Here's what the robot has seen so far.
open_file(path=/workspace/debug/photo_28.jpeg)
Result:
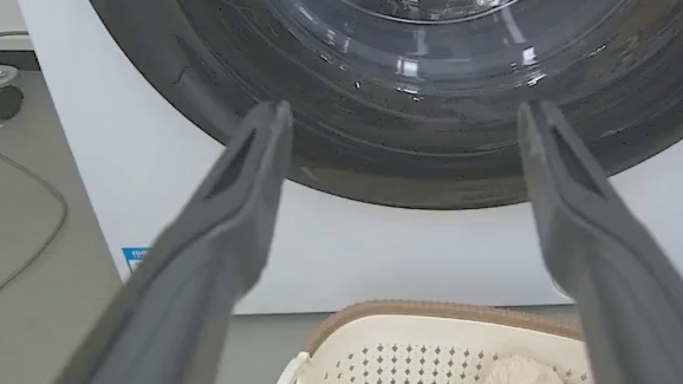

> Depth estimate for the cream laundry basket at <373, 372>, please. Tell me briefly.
It's 56.4 cm away.
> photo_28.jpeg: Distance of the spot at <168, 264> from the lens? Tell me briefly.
The spot at <168, 264> sits about 8.1 cm away.
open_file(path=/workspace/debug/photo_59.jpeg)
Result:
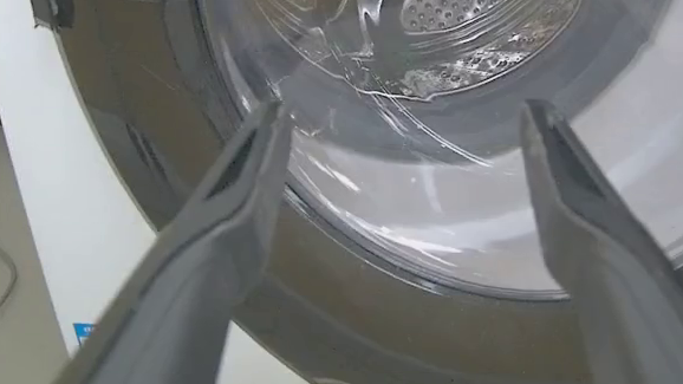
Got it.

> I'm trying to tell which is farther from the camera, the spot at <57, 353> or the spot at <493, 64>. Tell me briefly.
Probably the spot at <57, 353>.
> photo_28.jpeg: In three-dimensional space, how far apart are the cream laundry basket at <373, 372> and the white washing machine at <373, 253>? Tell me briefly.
It comes to 10.7 cm.
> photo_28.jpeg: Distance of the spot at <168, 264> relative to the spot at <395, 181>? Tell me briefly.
roughly 39.8 cm
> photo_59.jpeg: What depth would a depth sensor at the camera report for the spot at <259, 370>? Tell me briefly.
Roughly 60.8 cm.
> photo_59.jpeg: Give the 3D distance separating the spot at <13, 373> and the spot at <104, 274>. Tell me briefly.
Close to 26.4 cm.
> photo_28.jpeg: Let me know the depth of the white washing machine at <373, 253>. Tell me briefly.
59.3 cm from the camera.
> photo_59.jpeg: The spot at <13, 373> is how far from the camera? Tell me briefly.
Somewhere near 70.5 cm.
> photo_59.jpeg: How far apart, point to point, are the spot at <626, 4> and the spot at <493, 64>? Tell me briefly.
The distance is about 10.8 cm.
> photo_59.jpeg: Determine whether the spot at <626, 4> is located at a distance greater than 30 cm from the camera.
yep
